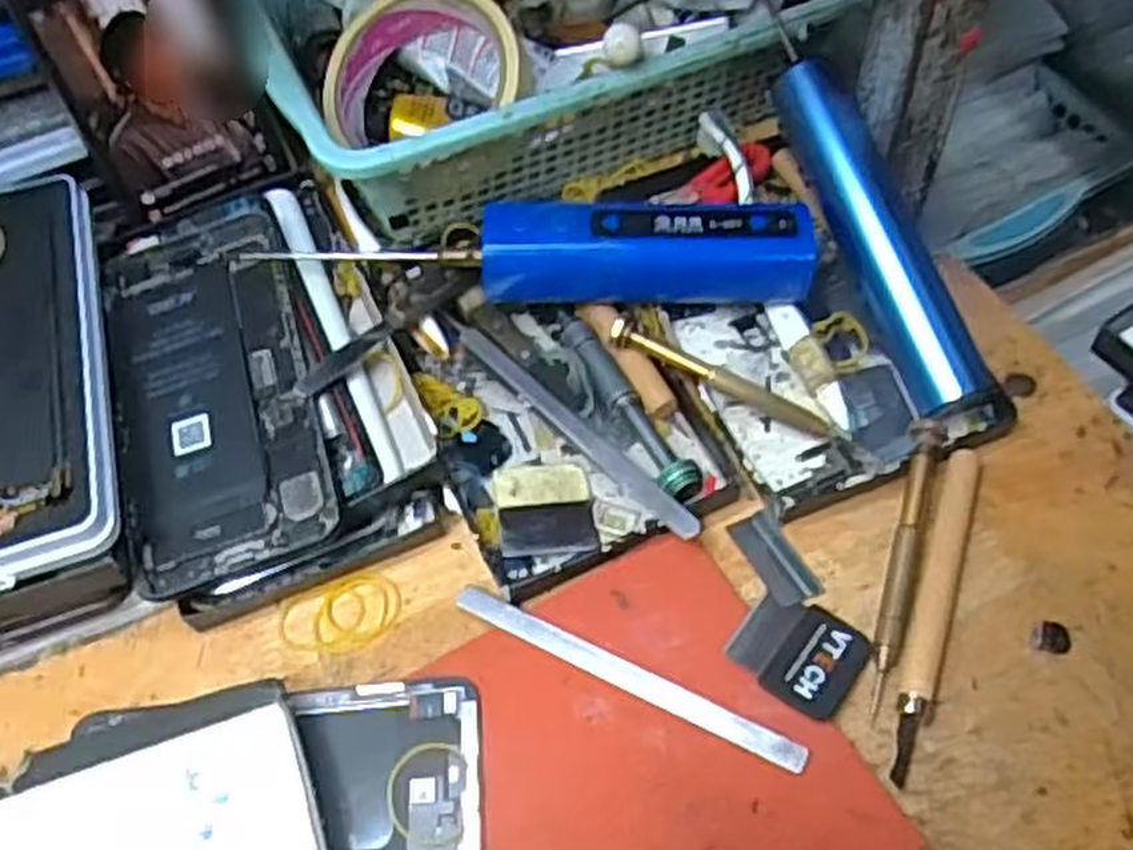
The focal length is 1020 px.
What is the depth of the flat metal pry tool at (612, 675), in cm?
35.1
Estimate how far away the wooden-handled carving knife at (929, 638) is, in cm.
35.5
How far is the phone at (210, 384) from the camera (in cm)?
39.8
